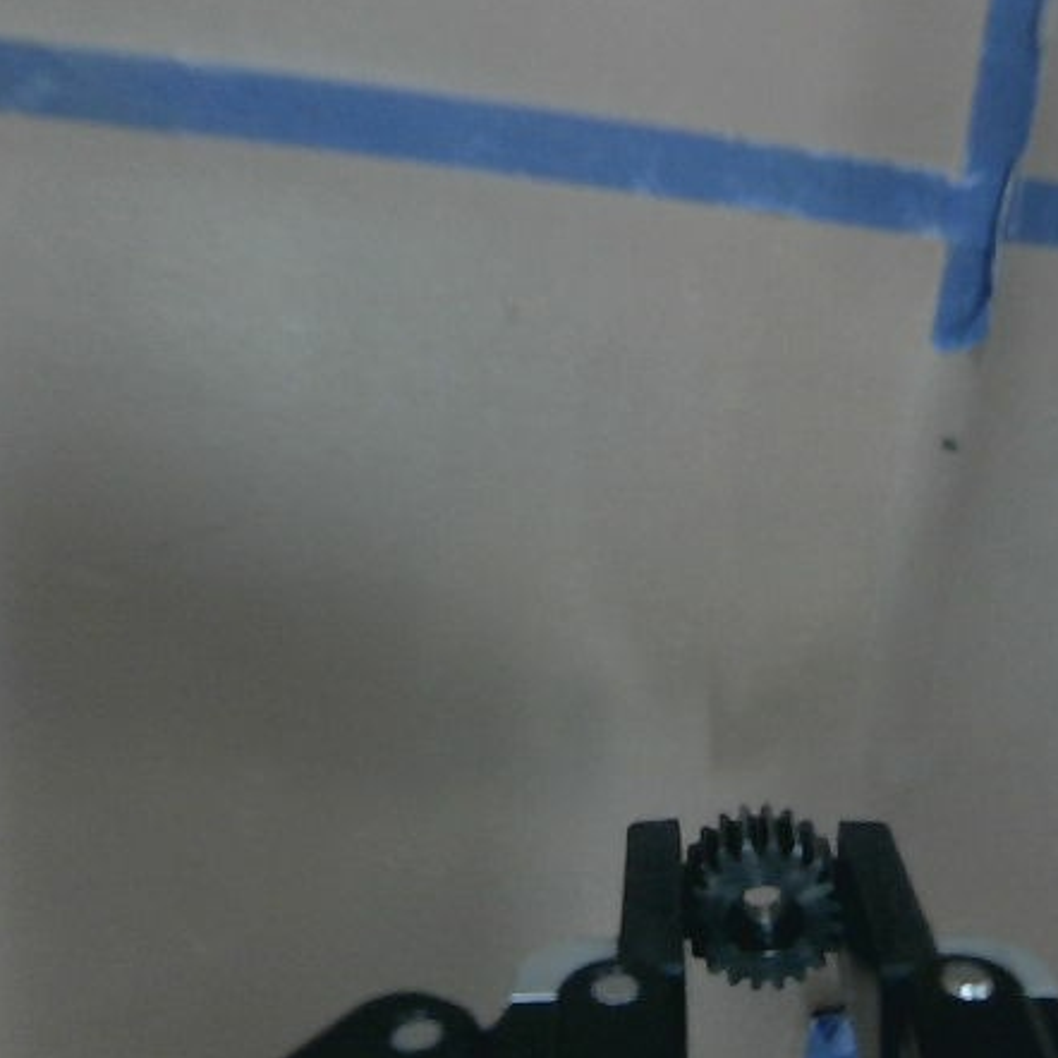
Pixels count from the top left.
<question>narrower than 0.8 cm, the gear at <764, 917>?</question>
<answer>no</answer>
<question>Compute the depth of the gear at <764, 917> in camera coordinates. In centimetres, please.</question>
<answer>roughly 13.8 cm</answer>
